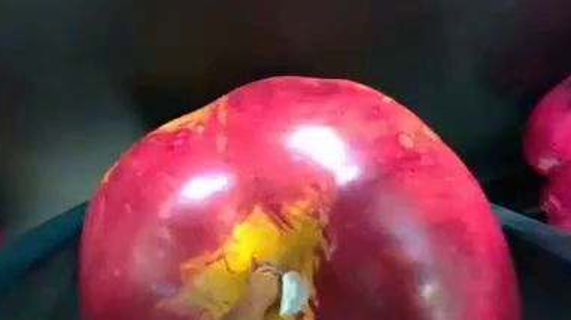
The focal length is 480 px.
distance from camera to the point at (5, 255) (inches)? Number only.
2.9

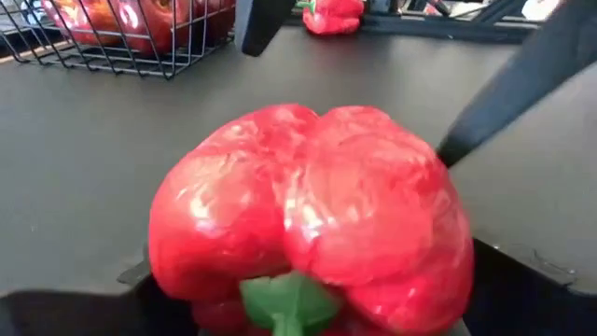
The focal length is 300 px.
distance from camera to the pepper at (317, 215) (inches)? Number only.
2.4

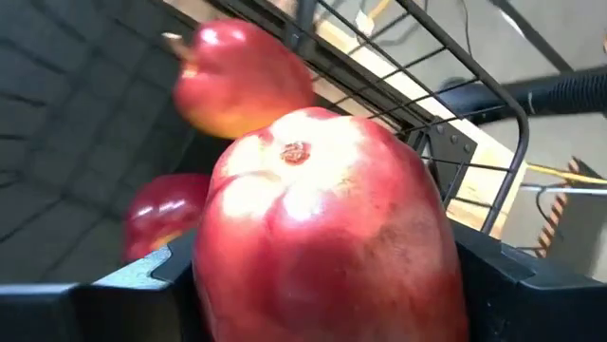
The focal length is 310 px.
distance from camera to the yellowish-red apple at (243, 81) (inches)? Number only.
6.7

